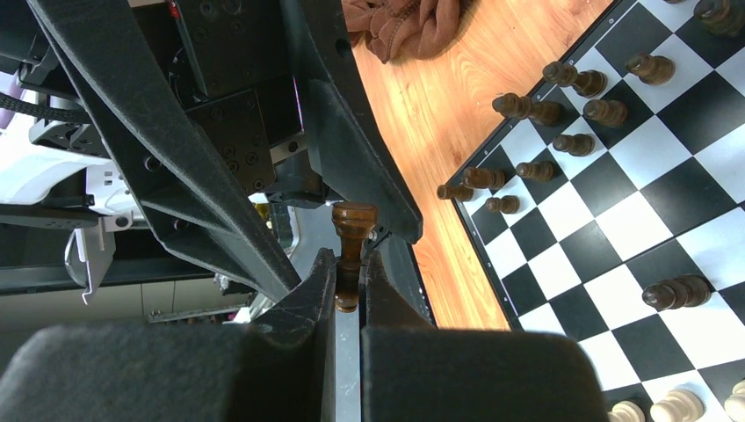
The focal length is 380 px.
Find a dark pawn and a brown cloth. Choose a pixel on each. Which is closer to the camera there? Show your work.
Dark pawn: pixel (681, 292), depth ≈ 18.9 cm
Brown cloth: pixel (409, 26), depth ≈ 39.7 cm
Depths: 18.9 < 39.7
Closer to the camera: dark pawn
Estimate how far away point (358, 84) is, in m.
0.151
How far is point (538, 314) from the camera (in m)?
0.285
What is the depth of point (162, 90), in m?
0.111
